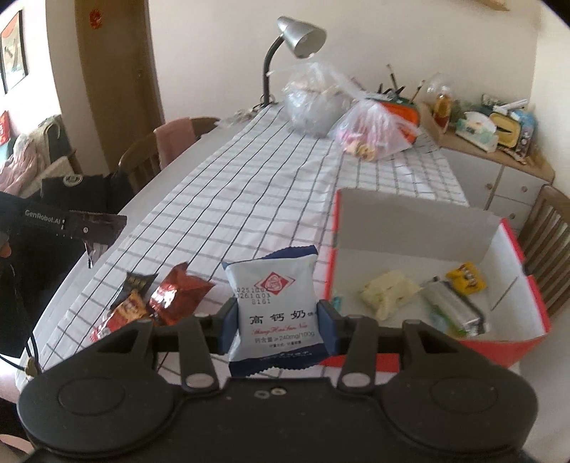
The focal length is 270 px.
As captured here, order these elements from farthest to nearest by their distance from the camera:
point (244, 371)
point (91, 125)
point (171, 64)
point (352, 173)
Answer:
point (91, 125) → point (171, 64) → point (352, 173) → point (244, 371)

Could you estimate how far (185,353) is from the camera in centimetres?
6.8

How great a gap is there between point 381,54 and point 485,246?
36.03 inches

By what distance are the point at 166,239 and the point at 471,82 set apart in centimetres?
127.9

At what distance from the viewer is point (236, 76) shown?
3.378 ft

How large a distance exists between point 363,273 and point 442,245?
14.3cm

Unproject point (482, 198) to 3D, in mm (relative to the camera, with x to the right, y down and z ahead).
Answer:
(780, -170, 795)

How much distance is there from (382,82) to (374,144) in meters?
0.540

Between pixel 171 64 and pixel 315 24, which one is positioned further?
pixel 171 64

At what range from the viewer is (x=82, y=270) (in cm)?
40.1

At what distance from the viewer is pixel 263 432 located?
0.042 meters

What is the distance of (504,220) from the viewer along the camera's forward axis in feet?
0.988

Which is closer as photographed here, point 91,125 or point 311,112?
point 311,112

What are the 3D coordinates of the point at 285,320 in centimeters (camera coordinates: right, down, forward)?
(0.3, 4.1, 13.5)

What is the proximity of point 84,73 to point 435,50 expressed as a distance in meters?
2.350

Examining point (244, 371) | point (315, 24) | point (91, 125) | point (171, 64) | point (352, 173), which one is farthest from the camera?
point (91, 125)

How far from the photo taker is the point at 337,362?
0.267m

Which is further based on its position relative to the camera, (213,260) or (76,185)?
(76,185)

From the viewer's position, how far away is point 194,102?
1.154 meters

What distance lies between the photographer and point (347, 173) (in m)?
0.608

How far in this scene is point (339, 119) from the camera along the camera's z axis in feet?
2.212

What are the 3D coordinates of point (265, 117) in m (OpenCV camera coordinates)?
(-0.053, -0.464, 0.906)

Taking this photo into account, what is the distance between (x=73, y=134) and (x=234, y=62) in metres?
1.476
